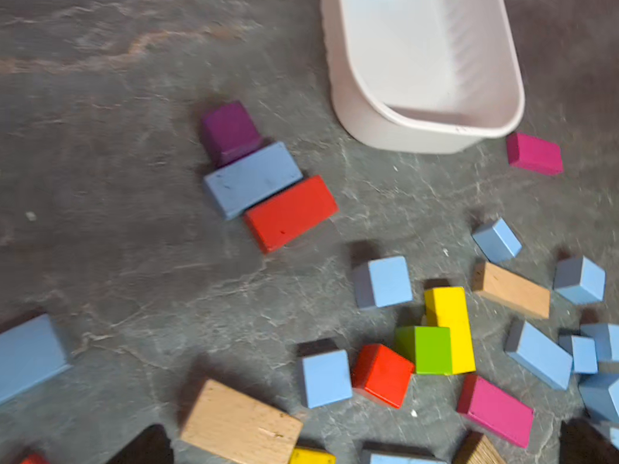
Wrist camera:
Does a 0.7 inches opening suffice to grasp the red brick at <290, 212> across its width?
nope
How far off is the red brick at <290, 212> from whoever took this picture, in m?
Somewhere near 0.275 metres.
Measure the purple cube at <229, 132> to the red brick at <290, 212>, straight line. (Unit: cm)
Somewhere around 6.3 centimetres.
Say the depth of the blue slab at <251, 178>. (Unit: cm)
Approximately 26.8 centimetres.
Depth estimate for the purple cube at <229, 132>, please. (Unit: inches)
About 10.1 inches.
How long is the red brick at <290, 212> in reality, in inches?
close to 2.5 inches
